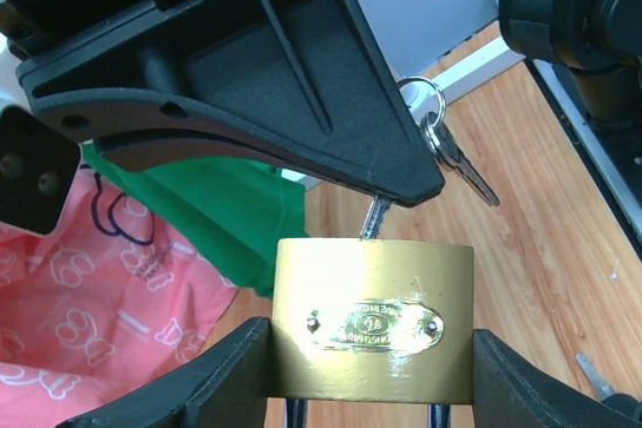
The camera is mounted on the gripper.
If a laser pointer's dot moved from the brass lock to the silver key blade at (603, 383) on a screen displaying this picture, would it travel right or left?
right
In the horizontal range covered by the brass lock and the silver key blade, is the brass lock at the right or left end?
left
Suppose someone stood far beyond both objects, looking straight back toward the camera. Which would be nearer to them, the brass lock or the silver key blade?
the silver key blade
